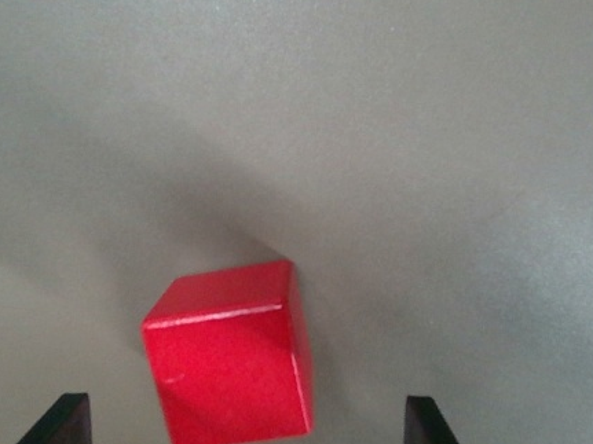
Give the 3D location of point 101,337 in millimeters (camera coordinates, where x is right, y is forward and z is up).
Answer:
(-83, 224, -49)

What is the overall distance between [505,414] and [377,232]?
9.7 centimetres

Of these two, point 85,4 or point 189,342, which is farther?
point 85,4

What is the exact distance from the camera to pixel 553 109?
0.200 meters

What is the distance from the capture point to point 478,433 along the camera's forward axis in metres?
0.228

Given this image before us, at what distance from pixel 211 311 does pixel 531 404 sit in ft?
0.479

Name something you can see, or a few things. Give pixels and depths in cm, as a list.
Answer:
- red block [231, 358]: 17.0 cm

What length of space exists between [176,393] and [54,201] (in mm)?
96

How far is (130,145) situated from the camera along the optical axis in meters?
0.207

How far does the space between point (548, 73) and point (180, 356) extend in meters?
0.165

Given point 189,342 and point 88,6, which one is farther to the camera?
point 88,6

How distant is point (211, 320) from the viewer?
0.168m

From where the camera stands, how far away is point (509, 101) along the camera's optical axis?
20.0 cm

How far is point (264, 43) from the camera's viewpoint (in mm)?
198

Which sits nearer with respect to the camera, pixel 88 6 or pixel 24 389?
pixel 88 6

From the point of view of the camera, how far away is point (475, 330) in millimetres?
219

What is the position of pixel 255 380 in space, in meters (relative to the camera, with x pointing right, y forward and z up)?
(-0.013, 0.171, -0.051)

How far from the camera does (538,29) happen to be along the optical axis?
195 millimetres
